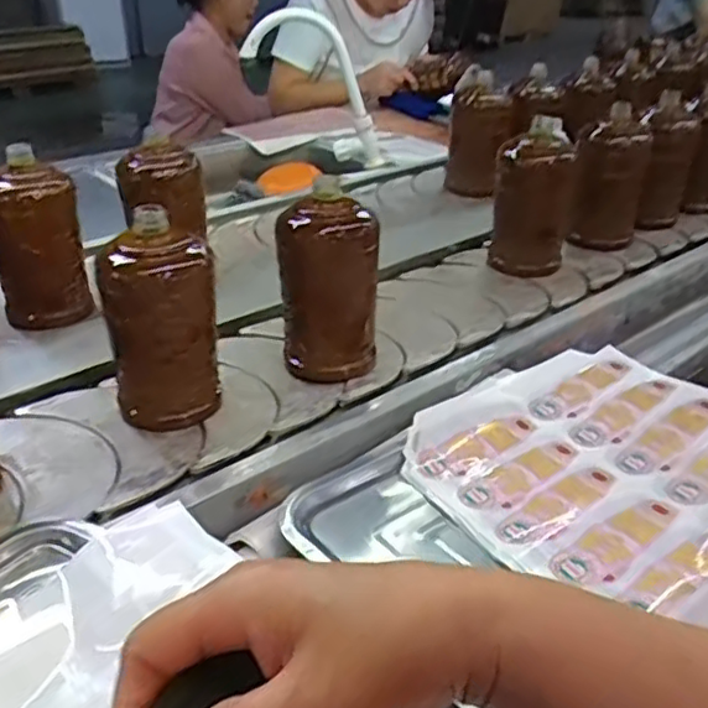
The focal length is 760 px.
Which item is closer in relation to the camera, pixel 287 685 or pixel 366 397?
pixel 287 685

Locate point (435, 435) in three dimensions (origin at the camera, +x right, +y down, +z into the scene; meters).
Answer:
(0.071, 0.071, 0.662)

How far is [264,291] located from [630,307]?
456mm

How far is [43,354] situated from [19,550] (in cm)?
29.9

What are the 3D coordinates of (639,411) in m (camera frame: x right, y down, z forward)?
(0.263, 0.053, 0.699)

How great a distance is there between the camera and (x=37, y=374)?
70.4 centimetres

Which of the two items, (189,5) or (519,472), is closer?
(519,472)

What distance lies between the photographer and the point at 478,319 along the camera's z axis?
33.69 inches

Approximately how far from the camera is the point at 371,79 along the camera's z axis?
1928 mm

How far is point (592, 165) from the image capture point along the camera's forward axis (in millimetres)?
1029

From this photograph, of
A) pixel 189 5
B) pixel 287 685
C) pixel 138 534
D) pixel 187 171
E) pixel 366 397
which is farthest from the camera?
pixel 189 5

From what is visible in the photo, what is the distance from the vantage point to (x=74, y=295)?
0.809 meters

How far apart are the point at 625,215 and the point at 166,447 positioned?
794 millimetres

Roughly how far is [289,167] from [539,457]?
110.9 centimetres

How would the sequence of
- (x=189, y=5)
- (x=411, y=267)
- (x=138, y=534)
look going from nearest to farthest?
1. (x=138, y=534)
2. (x=411, y=267)
3. (x=189, y=5)

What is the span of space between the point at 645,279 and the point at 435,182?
463 mm

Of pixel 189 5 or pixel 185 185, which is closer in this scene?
pixel 185 185

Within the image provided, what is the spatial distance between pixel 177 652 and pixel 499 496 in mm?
402

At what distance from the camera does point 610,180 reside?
1.042 meters

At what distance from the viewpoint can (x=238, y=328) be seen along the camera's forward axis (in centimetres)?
81.7

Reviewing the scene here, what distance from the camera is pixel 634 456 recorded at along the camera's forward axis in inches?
25.50

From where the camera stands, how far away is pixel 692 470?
0.613 meters

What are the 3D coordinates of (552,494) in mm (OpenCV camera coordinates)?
(158, 111, 601)
